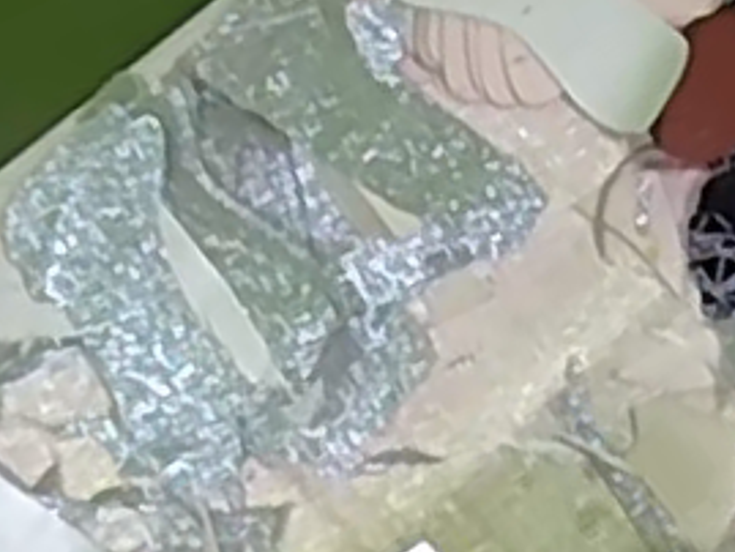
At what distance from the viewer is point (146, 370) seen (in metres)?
0.744

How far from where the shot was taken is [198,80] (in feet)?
2.576

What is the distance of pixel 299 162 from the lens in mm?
765

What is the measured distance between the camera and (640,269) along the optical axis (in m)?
0.736

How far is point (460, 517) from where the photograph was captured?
70.7 centimetres

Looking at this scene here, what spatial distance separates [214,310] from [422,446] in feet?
0.369

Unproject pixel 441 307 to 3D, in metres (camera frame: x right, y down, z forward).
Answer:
(0.035, 0.015, 0.746)

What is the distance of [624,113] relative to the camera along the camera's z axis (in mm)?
758

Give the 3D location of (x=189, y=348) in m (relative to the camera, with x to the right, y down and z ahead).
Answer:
(-0.080, 0.032, 0.739)

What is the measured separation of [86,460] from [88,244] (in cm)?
9.9

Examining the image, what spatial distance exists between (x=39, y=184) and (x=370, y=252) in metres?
0.167

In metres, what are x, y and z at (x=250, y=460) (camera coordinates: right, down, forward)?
(-0.051, 0.081, 0.724)

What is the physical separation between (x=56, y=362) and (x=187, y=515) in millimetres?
97

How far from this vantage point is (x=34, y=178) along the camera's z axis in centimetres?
78.5

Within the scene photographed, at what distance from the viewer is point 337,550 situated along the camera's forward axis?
0.708m

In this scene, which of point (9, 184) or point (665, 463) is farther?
point (9, 184)

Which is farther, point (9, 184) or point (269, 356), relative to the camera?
point (9, 184)

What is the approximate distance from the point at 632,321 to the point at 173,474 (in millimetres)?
218

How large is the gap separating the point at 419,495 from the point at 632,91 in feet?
0.711

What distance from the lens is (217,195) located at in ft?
2.479
